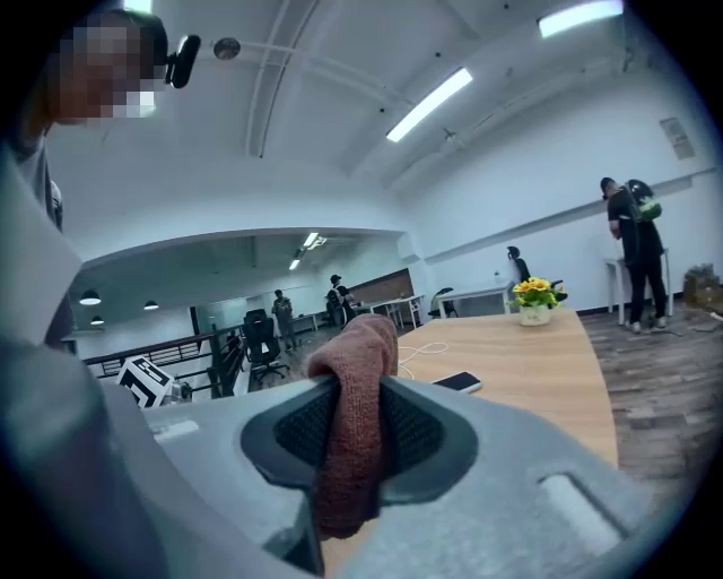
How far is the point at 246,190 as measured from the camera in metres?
1.790

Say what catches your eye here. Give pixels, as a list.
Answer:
- cloth (355, 406)

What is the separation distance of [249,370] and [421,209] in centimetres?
467.4

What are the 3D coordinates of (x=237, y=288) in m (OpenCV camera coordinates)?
(-4.278, -0.067, 5.017)

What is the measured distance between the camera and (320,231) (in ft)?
8.165

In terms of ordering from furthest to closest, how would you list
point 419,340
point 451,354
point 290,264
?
point 290,264 > point 419,340 > point 451,354

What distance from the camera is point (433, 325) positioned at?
0.982 metres

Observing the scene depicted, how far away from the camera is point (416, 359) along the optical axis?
58.2 cm

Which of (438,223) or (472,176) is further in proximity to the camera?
(438,223)

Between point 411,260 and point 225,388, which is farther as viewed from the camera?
point 411,260

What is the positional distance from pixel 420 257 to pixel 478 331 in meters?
2.979

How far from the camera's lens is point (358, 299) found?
5596 millimetres

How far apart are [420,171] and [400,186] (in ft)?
1.807

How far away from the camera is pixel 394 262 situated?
4.078m

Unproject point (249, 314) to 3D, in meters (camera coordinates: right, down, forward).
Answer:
(-1.787, 0.375, 2.351)

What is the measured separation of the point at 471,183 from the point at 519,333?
9.476ft

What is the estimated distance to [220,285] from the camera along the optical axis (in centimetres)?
471.3

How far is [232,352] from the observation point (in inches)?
92.79
